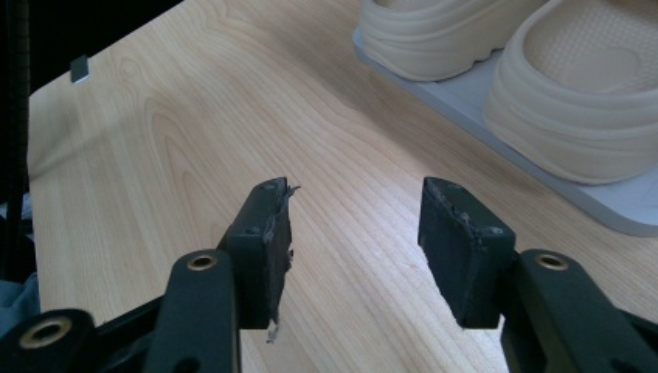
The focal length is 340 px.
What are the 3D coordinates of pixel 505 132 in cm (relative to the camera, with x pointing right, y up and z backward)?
(9.0, 2.7, -17.1)

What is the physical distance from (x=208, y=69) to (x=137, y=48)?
12.2cm

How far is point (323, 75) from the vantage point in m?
0.277

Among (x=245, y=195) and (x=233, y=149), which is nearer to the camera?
(x=245, y=195)

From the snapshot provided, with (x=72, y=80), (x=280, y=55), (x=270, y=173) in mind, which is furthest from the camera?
(x=72, y=80)

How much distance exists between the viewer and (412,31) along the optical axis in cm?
19.8

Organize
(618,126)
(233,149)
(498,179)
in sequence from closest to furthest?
(618,126) < (498,179) < (233,149)

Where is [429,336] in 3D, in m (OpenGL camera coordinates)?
(0.048, -0.071, -0.160)

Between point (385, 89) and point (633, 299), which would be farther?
point (385, 89)

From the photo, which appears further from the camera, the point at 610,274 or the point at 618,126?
the point at 610,274

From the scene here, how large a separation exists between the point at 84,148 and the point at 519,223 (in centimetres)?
35.3

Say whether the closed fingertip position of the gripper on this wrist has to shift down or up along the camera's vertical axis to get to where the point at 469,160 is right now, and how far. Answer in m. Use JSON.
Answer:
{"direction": "up", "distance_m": 0.022}

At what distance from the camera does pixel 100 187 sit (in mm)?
273

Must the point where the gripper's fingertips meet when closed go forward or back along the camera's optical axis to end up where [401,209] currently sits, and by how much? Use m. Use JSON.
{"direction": "forward", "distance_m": 0.085}

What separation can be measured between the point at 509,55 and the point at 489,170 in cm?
6.6

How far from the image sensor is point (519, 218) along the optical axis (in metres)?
0.178

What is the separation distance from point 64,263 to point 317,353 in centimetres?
20.0

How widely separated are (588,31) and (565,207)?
0.092 m

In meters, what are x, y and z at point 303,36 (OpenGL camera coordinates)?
(-0.023, 0.139, -0.312)

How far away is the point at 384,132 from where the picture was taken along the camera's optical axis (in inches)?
9.05

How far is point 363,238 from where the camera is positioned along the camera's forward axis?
194mm

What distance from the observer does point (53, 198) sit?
281 millimetres

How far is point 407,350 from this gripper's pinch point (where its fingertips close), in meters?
0.090

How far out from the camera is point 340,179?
0.719 ft

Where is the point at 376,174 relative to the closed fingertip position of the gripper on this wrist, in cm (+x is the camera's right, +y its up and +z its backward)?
(2.2, 1.4, -10.2)

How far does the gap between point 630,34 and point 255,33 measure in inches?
11.42

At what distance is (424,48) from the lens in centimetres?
20.5
